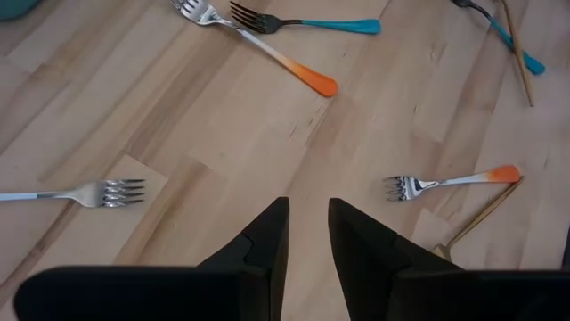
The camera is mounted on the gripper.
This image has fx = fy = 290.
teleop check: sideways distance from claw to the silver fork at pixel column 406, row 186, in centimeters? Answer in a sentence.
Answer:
The lateral offset of the silver fork at pixel column 406, row 186 from the gripper fingertips is 11.5 cm right.
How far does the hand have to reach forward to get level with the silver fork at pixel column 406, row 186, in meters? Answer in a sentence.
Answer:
Measured along the approach axis, the fingertips are short of the silver fork at pixel column 406, row 186 by 0.179 m.
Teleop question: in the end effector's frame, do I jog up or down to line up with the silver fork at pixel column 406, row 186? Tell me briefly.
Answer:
Move down.
